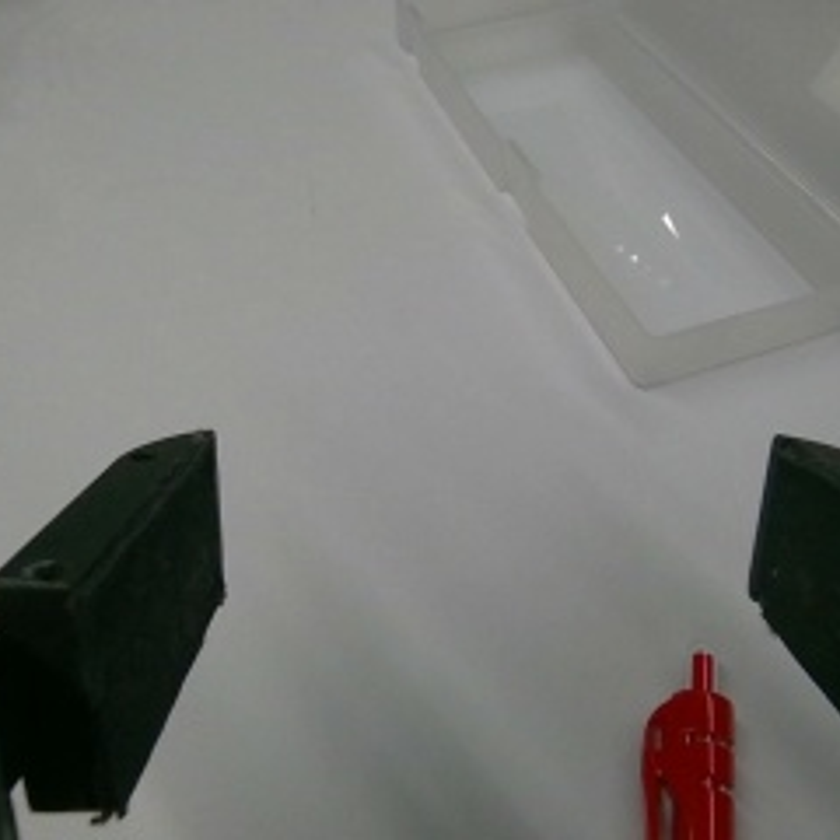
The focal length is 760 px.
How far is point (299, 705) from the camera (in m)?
0.158
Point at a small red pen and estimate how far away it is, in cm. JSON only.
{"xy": [687, 754], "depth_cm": 14.0}
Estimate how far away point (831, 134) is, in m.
0.224
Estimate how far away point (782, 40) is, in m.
0.240
